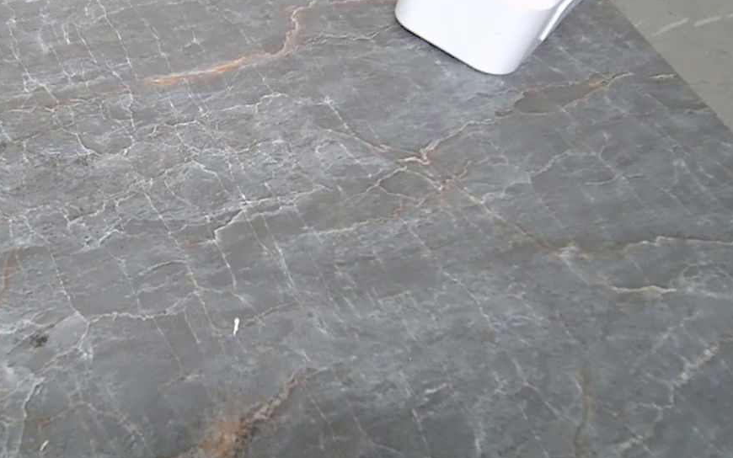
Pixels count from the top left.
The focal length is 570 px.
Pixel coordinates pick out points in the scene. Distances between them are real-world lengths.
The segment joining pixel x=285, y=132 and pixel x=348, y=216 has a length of 5 centimeters.
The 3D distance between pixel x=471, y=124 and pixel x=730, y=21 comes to 23 centimeters.
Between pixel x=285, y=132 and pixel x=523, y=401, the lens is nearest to pixel x=523, y=401.
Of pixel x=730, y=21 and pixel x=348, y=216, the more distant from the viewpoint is pixel x=730, y=21.
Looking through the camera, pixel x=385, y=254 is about 23 centimeters away.
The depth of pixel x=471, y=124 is 29 centimeters.
